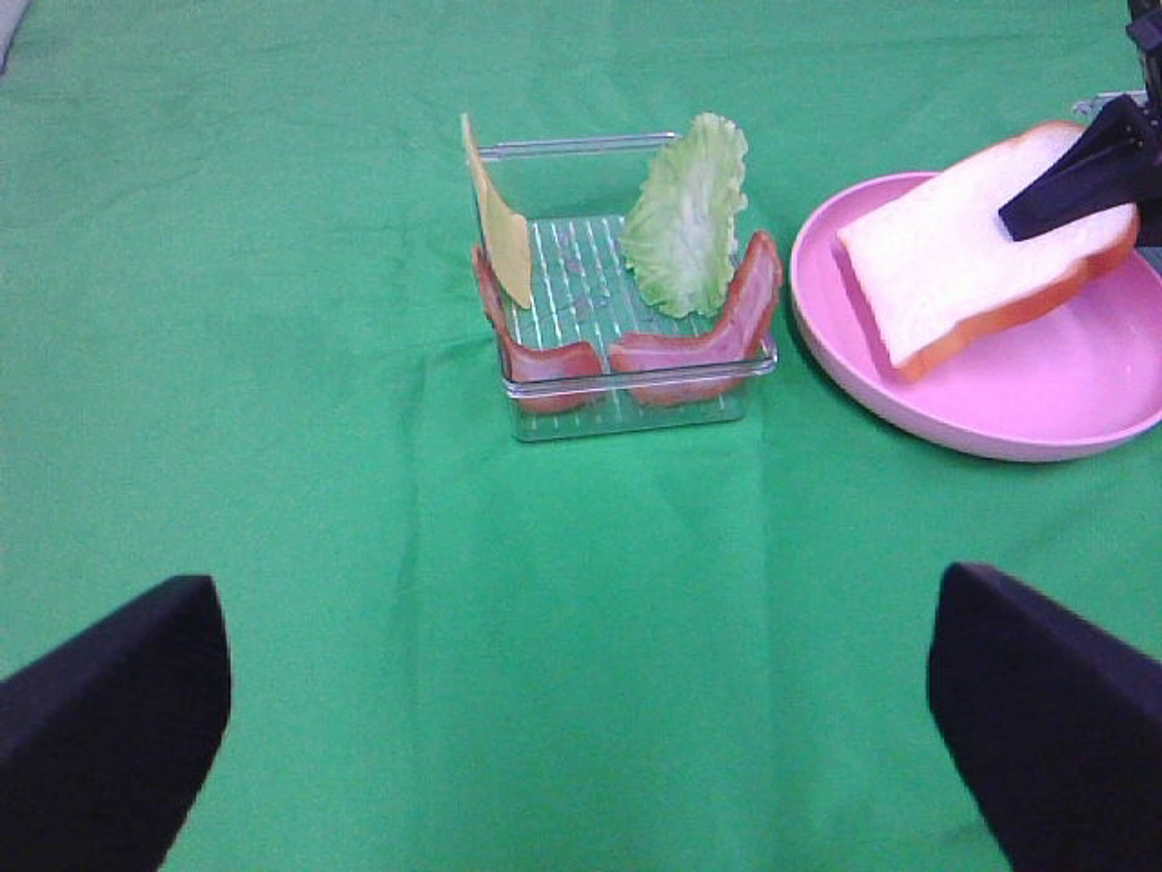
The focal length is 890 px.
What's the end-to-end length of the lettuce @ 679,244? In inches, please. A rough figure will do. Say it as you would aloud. Four inches.
